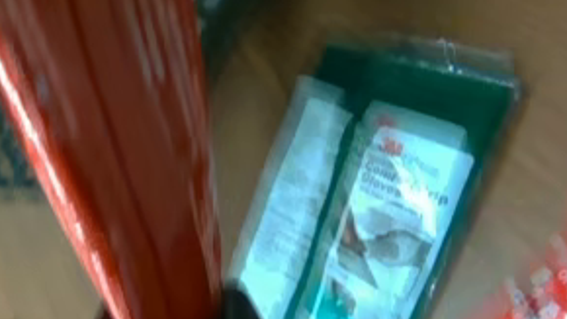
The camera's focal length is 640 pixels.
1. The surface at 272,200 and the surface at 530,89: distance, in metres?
0.175
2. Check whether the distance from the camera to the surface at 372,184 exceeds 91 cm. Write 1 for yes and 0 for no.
0
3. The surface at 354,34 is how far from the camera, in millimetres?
430
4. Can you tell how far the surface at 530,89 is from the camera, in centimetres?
35.2
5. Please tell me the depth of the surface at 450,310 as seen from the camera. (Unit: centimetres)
36.2
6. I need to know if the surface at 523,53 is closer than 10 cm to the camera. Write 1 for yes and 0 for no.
0
